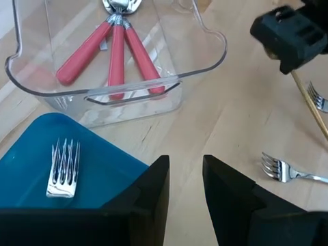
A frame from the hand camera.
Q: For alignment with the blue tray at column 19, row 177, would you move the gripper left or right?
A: Left
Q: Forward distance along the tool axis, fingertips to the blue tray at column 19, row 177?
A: 7.0cm
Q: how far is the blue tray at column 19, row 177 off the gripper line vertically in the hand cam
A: 5.6cm down
